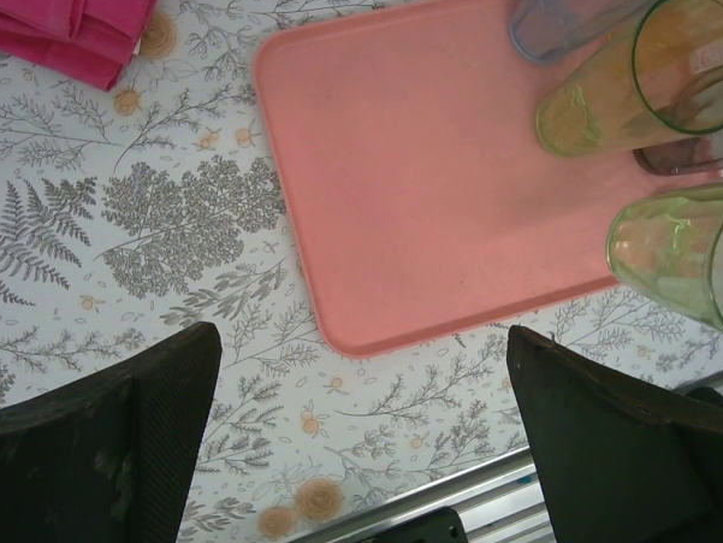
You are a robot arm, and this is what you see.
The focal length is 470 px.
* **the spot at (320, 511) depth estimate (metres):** 0.403
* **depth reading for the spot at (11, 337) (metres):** 0.365
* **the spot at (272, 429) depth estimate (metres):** 0.394
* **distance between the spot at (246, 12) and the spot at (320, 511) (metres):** 0.419
